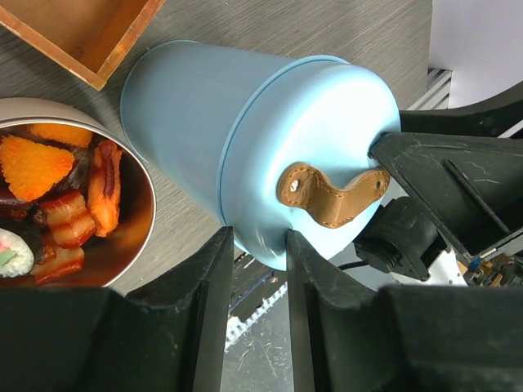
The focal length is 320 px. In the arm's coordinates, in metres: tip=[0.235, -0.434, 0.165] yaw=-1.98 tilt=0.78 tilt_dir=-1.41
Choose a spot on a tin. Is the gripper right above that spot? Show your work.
Tin: pixel (122, 257)
Where the gripper would land: (257, 233)
Error right in the picture ≈ -0.040 m
Error up in the picture ≈ -0.054 m
Picture right, in the arm's axes = (cos(yaw), sin(yaw)) = (cos(-1.98), sin(-1.98)) = (-0.398, -0.917)
Picture up, in the arm's axes = (-sin(yaw), cos(yaw)) = (0.917, -0.398)
Move = error right · picture right + error up · picture up = -0.040 · (-0.398, -0.917) + (-0.054) · (0.917, -0.398) = (-0.034, 0.058) m
Goal = tip + move = (0.235, -0.434) + (-0.034, 0.058) = (0.201, -0.376) m
Distance to move = √((-0.034)² + 0.058²) = 0.067 m
Lined up (within 0.02 m)? 0.067 ≥ 0.02, so no
